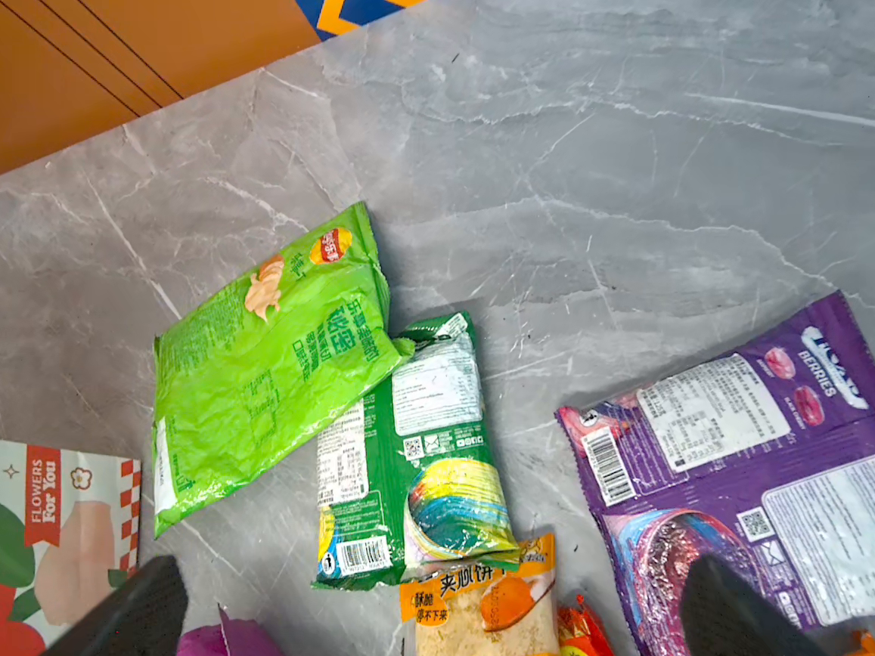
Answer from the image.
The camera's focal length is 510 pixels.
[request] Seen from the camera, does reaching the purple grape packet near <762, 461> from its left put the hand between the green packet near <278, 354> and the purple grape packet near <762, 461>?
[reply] yes
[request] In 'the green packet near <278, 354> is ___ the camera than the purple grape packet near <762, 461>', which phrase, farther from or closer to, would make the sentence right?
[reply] farther from
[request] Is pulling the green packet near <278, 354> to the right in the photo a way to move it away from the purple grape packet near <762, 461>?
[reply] no
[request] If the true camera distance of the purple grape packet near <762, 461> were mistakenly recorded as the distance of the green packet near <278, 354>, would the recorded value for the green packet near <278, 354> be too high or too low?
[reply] too low
